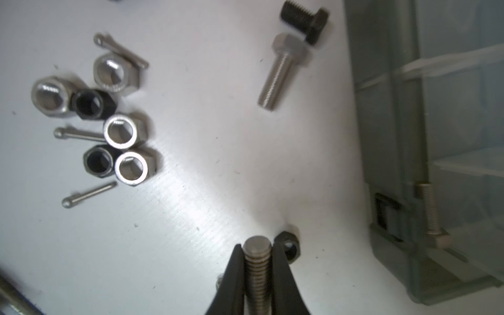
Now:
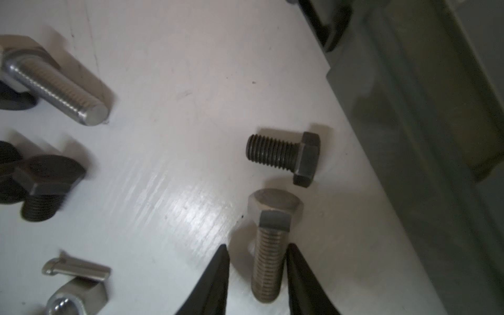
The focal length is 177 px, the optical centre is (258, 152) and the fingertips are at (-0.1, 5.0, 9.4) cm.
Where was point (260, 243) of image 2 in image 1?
[274, 65]
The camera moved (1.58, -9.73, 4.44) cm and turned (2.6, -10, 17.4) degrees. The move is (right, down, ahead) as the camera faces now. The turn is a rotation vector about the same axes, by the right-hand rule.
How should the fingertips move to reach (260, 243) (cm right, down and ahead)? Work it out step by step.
Same point in image 1: (274, 65)
Lens distortion: small, but non-square pixels can throw off triangulation
Depth ~ 8.4 cm
Right of the camera ~ 0.1 cm
Down from the camera ~ 4.0 cm
Offset = (right, down, depth) - fingertips = (0.1, 4.0, 8.4) - (-0.1, 5.0, 9.4) = (0.2, -1.0, -1.0) cm
Between the fingers? maybe
